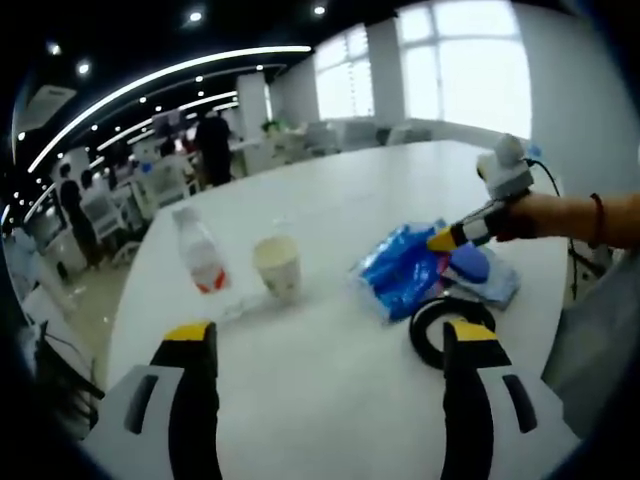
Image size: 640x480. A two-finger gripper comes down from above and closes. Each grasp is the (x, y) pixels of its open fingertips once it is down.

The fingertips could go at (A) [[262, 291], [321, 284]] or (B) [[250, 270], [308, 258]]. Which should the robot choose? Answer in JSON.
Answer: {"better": "B", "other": "slips"}

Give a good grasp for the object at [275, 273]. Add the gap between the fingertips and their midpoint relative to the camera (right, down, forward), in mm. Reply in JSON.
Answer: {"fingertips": [[251, 277], [307, 260]], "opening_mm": 85, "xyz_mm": [-69, 48, 291]}

